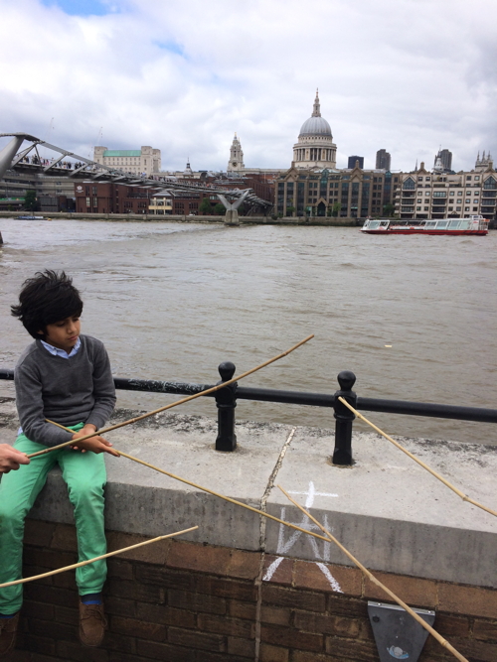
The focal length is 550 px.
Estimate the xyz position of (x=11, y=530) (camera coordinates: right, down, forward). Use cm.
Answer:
(-103, 87, 241)

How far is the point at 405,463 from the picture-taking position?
2.74 meters

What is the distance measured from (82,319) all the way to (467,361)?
883 centimetres

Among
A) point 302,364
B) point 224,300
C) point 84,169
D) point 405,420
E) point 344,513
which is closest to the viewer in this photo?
point 344,513

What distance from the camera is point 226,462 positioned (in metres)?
2.72

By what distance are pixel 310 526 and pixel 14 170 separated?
54.3 meters

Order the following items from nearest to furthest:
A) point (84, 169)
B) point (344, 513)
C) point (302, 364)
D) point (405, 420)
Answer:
point (344, 513), point (405, 420), point (302, 364), point (84, 169)

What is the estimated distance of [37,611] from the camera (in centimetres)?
269

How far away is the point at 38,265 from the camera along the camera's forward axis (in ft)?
93.4

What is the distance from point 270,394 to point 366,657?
121cm

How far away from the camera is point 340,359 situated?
1001cm

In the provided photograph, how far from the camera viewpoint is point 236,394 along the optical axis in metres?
2.76

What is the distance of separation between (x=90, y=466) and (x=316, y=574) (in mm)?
1094

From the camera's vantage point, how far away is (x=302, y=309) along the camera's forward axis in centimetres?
1606

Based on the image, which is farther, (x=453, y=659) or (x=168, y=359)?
(x=168, y=359)

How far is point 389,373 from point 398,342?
2537 mm

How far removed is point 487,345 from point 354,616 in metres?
10.3

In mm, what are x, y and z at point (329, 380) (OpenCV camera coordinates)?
(1273, 781, 8711)

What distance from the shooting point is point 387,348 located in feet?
36.1

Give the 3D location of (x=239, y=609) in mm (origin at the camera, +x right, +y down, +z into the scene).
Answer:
(-41, 1218, 2416)

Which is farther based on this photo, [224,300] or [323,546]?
[224,300]

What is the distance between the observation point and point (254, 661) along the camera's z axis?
249 cm

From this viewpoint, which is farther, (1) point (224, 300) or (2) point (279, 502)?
(1) point (224, 300)
